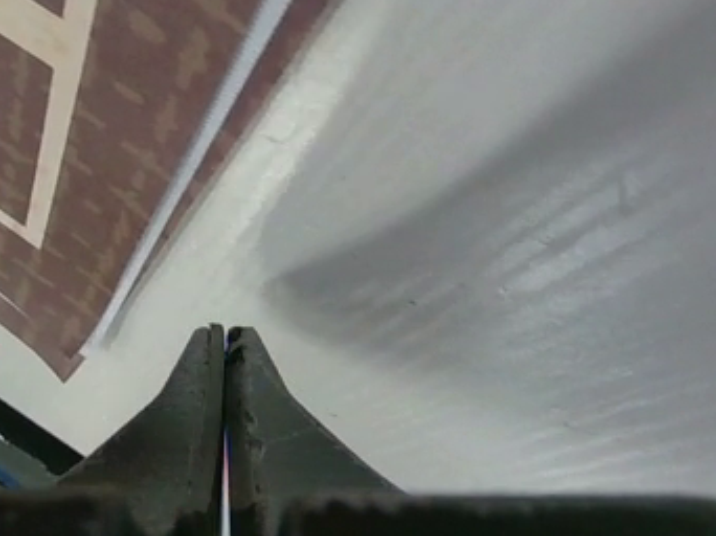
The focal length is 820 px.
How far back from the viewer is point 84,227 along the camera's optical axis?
15.9cm

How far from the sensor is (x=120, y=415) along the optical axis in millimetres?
249

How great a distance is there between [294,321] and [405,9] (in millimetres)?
78

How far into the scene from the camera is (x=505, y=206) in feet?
0.362

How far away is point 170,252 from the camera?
15.5 cm

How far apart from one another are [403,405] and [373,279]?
0.039 meters

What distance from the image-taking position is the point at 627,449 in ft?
0.472

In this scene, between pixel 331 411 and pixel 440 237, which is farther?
pixel 331 411

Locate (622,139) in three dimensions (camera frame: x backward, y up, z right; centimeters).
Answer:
(-9.5, 1.4, 2.9)

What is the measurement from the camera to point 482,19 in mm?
89

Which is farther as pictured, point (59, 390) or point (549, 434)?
point (59, 390)

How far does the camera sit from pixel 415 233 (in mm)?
122

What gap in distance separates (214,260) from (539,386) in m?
0.060

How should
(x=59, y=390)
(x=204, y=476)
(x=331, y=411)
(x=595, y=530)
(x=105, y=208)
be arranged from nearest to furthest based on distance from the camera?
1. (x=595, y=530)
2. (x=204, y=476)
3. (x=105, y=208)
4. (x=331, y=411)
5. (x=59, y=390)

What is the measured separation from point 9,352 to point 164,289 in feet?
0.362

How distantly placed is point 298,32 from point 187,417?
0.160ft

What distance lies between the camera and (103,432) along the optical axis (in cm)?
27.3

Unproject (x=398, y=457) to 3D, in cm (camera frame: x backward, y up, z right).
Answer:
(-18.5, -4.2, 0.9)

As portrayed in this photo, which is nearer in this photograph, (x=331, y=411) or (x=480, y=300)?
(x=480, y=300)

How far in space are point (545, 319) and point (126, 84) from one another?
0.232 feet

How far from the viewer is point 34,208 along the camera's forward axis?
0.162 metres

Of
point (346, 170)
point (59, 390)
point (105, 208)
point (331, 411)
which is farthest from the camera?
point (59, 390)

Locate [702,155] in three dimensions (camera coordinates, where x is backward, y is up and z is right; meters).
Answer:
(-0.093, 0.012, 0.036)
